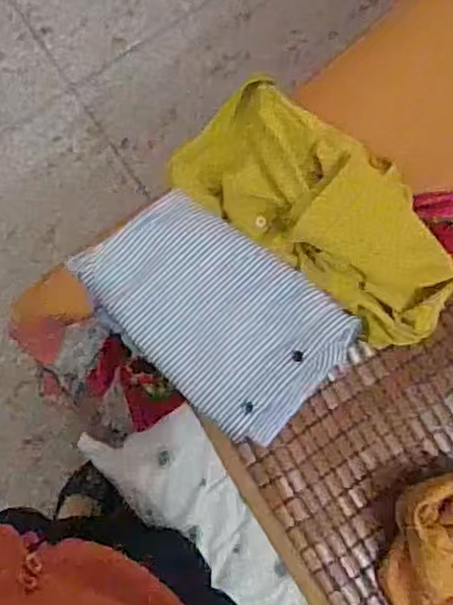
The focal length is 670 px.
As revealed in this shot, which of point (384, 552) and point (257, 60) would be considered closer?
point (384, 552)

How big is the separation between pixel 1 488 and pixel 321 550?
63.6cm

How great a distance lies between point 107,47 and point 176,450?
2.741 feet

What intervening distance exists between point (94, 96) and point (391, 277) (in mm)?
771

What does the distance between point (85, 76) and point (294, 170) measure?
2.215 feet

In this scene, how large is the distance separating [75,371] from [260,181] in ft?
1.02

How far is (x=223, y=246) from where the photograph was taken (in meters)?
0.72

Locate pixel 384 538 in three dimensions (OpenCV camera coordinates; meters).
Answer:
(0.181, 0.271, 0.766)

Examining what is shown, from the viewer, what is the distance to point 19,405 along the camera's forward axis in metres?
1.16

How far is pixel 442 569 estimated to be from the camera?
0.68 m

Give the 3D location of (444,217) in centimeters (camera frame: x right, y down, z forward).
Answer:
(24.3, -9.4, 75.2)

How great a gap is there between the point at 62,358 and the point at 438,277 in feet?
1.45

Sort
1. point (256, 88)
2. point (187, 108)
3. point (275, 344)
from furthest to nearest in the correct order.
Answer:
point (187, 108)
point (256, 88)
point (275, 344)

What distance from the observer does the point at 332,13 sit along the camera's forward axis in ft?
4.27

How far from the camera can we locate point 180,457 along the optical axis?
2.495 feet

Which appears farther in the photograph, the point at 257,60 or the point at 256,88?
the point at 257,60

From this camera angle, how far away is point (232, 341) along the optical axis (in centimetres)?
71.8

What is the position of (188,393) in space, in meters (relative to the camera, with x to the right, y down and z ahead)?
(-0.041, 0.098, 0.720)

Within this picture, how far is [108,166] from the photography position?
48.35 inches

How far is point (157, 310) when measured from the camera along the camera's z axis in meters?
0.73

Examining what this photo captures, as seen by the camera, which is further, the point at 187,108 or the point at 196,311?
the point at 187,108

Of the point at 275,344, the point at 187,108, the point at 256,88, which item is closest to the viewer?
the point at 275,344

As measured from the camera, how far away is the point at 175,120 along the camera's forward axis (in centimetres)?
124.2
